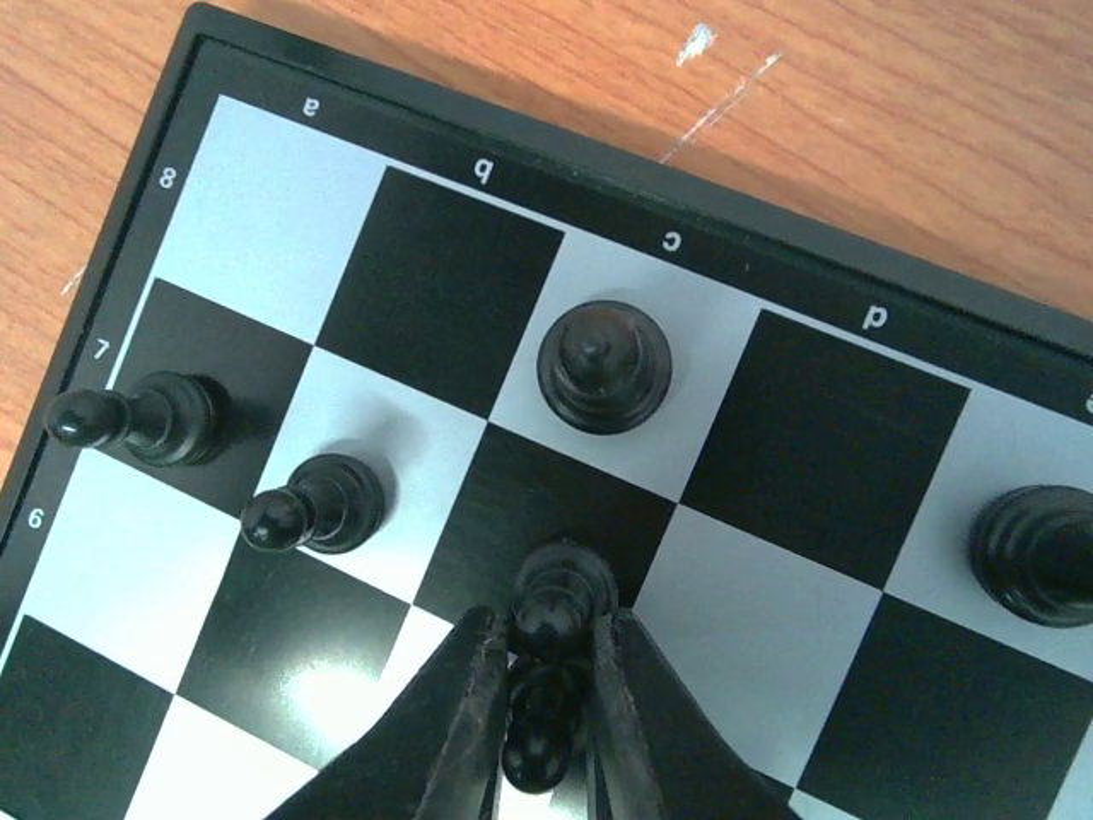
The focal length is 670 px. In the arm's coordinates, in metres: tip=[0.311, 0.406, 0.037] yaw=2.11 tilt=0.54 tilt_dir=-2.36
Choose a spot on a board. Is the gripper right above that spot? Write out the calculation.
Board: pixel (339, 238)
Going straight down, the gripper lands at: (556, 634)
Error right in the picture ≈ -0.036 m
Error up in the picture ≈ 0.061 m
Picture right, in the arm's axes = (cos(yaw), sin(yaw)) = (cos(2.11), sin(2.11)) = (-0.513, 0.858)
Picture up, in the arm's axes = (-sin(yaw), cos(yaw)) = (-0.858, -0.513)
Move = error right * picture right + error up * picture up = -0.036 * (-0.513, 0.858) + 0.061 * (-0.858, -0.513) = (-0.034, -0.062) m
New position = tip + move = (0.311, 0.406) + (-0.034, -0.062) = (0.277, 0.344) m
Length of the move = sqrt((-0.034)^2 + (-0.062)^2) = 0.071 m
Lined up (within 0.02 m)? 0.071 >= 0.02, so no
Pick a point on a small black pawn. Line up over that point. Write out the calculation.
Small black pawn: pixel (328, 511)
Going straight down, the gripper lands at: (556, 634)
Error right in the picture ≈ -0.032 m
Error up in the picture ≈ 0.018 m
Picture right, in the arm's axes = (cos(yaw), sin(yaw)) = (cos(2.11), sin(2.11)) = (-0.513, 0.858)
Picture up, in the arm's axes = (-sin(yaw), cos(yaw)) = (-0.858, -0.513)
Move = error right * picture right + error up * picture up = -0.032 * (-0.513, 0.858) + 0.018 * (-0.858, -0.513) = (0.001, -0.037) m
New position = tip + move = (0.311, 0.406) + (0.001, -0.037) = (0.312, 0.369) m
Length of the move = sqrt(0.001^2 + (-0.037)^2) = 0.037 m
Lined up to begin with (within 0.02 m)? 0.037 >= 0.02, so no
